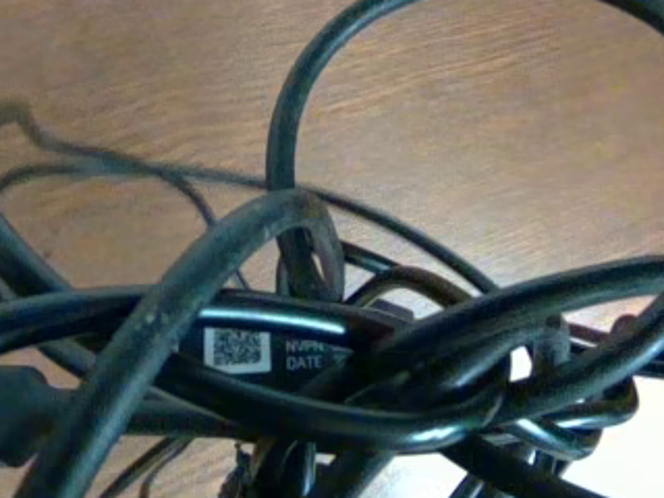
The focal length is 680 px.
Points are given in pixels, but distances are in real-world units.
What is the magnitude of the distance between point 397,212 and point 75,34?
0.206 m

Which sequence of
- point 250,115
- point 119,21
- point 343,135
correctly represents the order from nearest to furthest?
point 119,21 → point 250,115 → point 343,135

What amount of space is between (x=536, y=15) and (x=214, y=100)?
0.241 m

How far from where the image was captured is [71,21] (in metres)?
0.331

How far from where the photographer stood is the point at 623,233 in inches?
19.74

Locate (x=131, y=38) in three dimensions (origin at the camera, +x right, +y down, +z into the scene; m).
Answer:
(-0.104, -0.109, 0.344)

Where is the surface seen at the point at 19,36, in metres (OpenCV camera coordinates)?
(-0.152, -0.103, 0.320)

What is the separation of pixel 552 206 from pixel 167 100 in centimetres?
27.1

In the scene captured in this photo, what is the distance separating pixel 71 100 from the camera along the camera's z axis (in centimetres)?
33.0

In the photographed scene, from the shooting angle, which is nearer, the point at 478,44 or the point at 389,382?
the point at 389,382

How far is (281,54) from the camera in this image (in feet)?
1.253

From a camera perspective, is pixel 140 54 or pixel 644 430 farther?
pixel 644 430

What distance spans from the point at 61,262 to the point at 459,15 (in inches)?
11.38

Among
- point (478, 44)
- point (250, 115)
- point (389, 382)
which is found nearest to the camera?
point (389, 382)

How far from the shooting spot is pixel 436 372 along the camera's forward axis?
8.8 cm

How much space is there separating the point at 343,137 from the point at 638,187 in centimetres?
24.6

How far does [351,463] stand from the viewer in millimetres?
84

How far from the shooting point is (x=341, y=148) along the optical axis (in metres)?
0.398

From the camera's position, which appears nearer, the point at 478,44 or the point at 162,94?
the point at 162,94

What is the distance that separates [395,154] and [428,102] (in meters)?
0.042

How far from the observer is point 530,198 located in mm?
462

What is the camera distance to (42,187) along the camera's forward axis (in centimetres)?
32.3

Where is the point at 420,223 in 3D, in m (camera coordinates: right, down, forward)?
(0.054, -0.016, 0.422)
